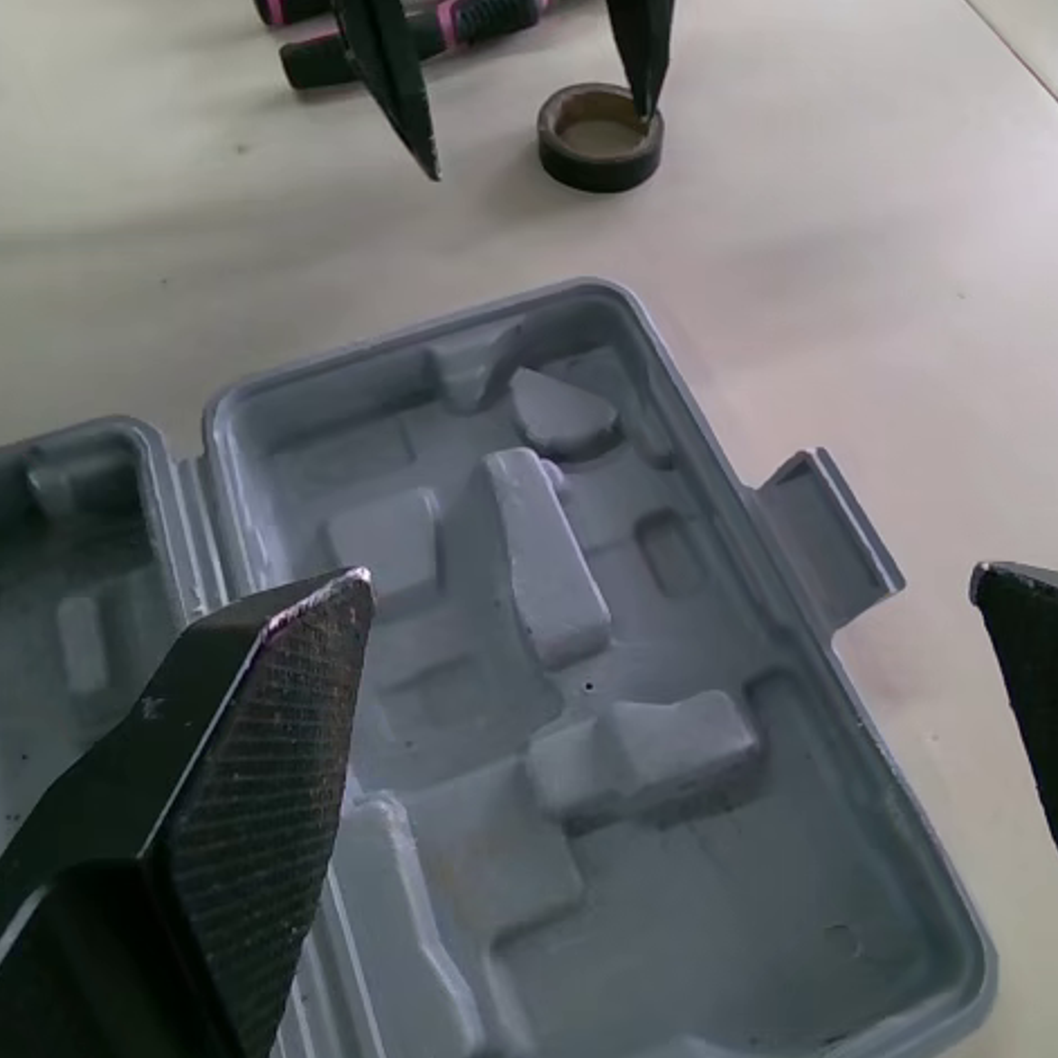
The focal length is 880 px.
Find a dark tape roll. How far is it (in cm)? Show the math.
Pixel: (594, 171)
Edge pixels: (537, 138), (661, 138)
Size in the image = 661 - 537 = 124 px
True size: about 4.0 cm
Depth = focal length * true size / size in the image = 880 * 4.0 / 124 = 28.4 cm
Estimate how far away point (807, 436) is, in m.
0.243
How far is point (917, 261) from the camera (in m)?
0.275
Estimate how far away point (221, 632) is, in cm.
7.5
